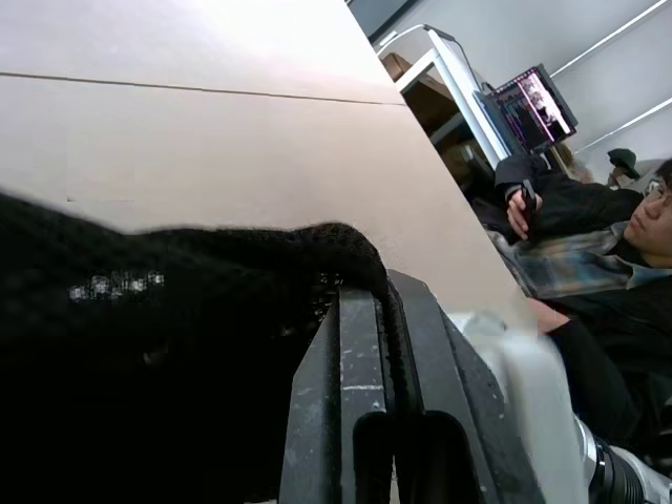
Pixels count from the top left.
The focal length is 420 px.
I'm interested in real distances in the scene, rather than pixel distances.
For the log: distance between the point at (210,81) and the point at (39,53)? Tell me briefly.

Around 11.0 centimetres.

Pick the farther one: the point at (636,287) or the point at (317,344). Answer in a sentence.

The point at (636,287) is more distant.

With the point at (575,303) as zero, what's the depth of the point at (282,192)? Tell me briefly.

Something like -61.7 centimetres.

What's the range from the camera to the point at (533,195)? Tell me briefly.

94.7 centimetres from the camera.

